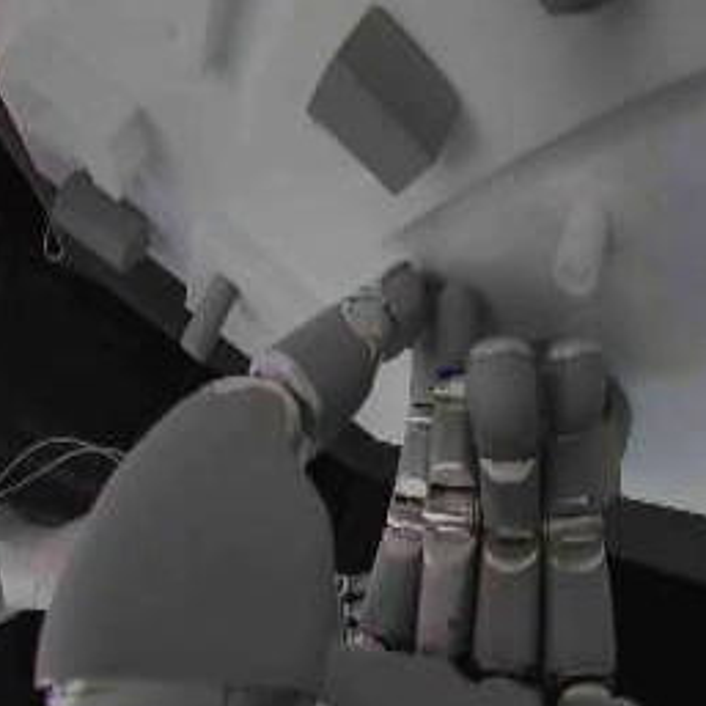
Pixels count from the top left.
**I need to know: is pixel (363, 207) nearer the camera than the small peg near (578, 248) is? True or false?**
False

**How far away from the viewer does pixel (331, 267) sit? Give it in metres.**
0.151 m

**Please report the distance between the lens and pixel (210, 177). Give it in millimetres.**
144 mm

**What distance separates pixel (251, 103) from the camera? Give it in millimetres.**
102 mm

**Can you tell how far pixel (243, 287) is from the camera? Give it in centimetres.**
18.8 cm

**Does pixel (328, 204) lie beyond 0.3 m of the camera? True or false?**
False

